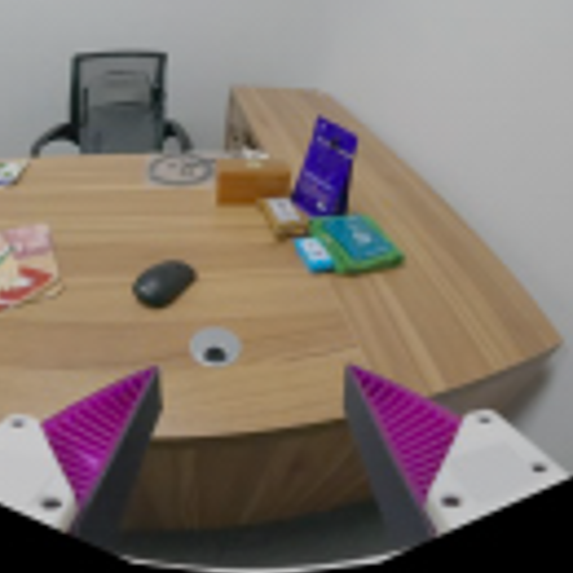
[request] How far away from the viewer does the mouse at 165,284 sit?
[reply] ~55 cm
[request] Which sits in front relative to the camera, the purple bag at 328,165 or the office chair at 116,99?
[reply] the purple bag
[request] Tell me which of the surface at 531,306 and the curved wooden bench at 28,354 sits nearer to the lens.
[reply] the curved wooden bench at 28,354
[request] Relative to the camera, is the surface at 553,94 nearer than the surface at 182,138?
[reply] yes
